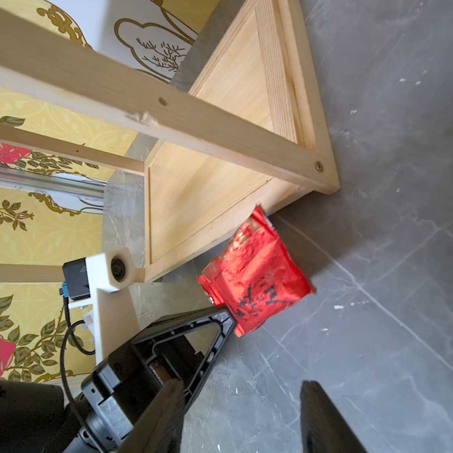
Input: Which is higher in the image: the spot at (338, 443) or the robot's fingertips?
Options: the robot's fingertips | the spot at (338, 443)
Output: the robot's fingertips
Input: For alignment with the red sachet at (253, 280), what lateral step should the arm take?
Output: 1.0 centimeters right.
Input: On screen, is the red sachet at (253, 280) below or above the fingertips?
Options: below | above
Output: above
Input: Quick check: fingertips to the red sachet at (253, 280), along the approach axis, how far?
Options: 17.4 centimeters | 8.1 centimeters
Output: 8.1 centimeters
